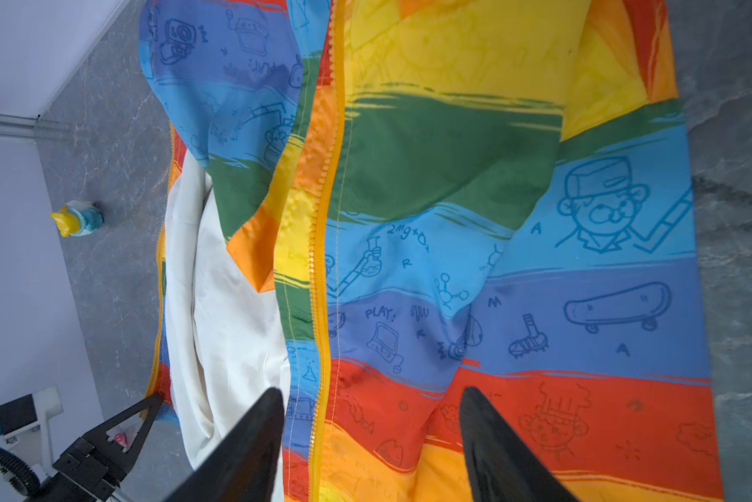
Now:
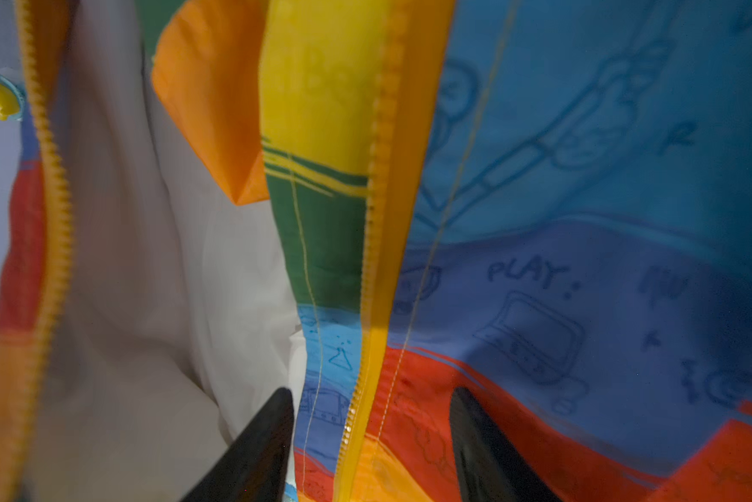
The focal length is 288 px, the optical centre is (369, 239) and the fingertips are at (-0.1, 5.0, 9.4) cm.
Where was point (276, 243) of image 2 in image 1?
[273, 311]
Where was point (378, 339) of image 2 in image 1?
[327, 356]
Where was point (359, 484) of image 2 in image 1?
[324, 461]
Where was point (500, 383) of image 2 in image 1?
[377, 368]
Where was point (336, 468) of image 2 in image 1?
[309, 454]
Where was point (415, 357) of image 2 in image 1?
[344, 362]
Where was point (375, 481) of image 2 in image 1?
[333, 455]
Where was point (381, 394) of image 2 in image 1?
[331, 390]
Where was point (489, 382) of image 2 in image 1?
[373, 367]
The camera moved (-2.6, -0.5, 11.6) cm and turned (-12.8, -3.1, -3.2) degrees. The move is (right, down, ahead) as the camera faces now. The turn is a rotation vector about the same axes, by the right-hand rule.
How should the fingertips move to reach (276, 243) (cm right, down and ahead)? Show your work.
In image 1: (273, 311)
Lens distortion: small, but non-square pixels can throw off triangulation
Depth ≈ 12.2 cm
Right of the camera = (x - centre x) × depth / focal length = (276 - 369) × 12.2 / 288 = -3.9 cm
Down from the camera = (y - centre y) × depth / focal length = (243 - 239) × 12.2 / 288 = 0.2 cm
From the fingertips = (right, down, depth) - fingertips = (-3.9, 0.2, 12.2) - (-0.1, 5.0, 9.4) = (-3.8, -4.8, 2.8) cm
Would closing now pinch that exact spot? no
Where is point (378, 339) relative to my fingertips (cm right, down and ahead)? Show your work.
In image 1: (327, 356)
Lens distortion: small, but non-square pixels can throw off triangulation
Depth ≈ 9.0 cm
Right of the camera ≈ 0.3 cm
Down from the camera ≈ 2.9 cm
From the fingertips = (right, down, depth) - fingertips = (0.3, 2.9, 9.0) - (-0.1, 5.0, 9.4) = (0.4, -2.1, -0.4) cm
Would closing now pinch that exact spot? no
